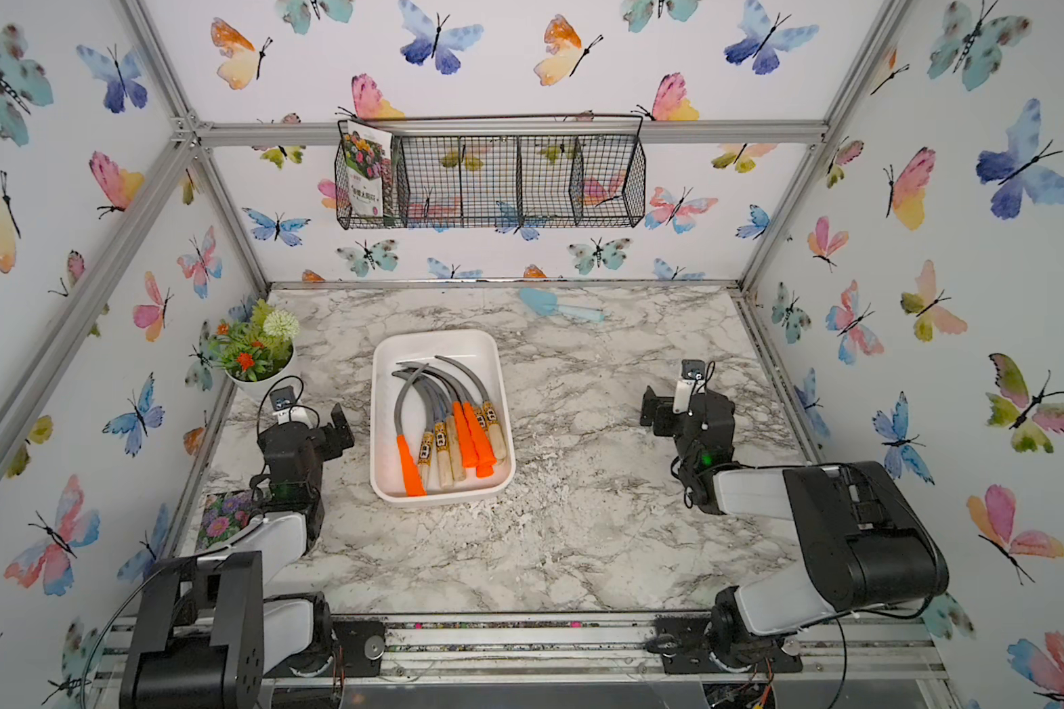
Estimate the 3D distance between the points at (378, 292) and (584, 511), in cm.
68.1
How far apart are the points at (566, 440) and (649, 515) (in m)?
0.194
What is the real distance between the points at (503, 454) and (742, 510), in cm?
38.9
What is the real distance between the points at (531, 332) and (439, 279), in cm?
28.8
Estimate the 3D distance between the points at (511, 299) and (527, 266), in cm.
10.9
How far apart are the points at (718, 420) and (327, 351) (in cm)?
79.0
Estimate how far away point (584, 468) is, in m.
0.943
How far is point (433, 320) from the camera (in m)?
1.167
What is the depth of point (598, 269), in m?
1.260
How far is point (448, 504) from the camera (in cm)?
89.3
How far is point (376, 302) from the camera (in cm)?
120.7
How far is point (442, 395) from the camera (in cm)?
102.7
